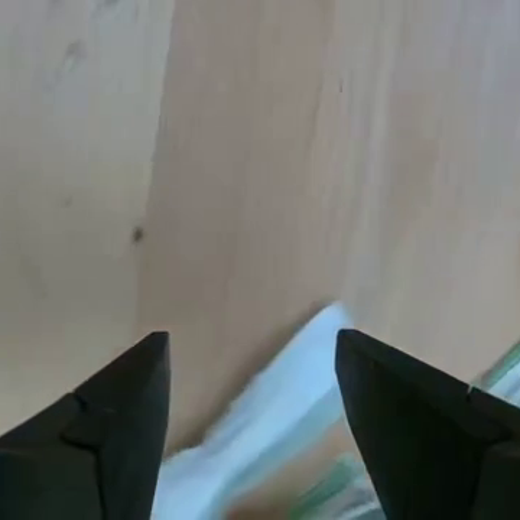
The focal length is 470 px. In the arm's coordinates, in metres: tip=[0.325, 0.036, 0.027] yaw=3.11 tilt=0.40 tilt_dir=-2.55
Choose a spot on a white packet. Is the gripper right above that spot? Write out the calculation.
White packet: at (269, 419)
Spot straight below the gripper: (206, 317)
Offset right in the image: about 0.019 m
Offset up in the image: about -0.033 m
Image right, in the arm's axes = (cos(yaw), sin(yaw)) = (cos(3.11), sin(3.11)) = (-1.000, 0.032)
Image up, in the arm's axes = (-sin(yaw), cos(yaw)) = (-0.032, -1.000)
Move = offset right * image right + offset up * image up = 0.019 * (-1.000, 0.032) + (-0.033) * (-0.032, -1.000) = (-0.018, 0.034) m
New position = tip + move = (0.325, 0.036) + (-0.018, 0.034) = (0.307, 0.070) m
Distance to move = sqrt((-0.018)^2 + 0.034^2) = 0.038 m
Lined up (within 0.02 m)? 0.038 >= 0.02, so no
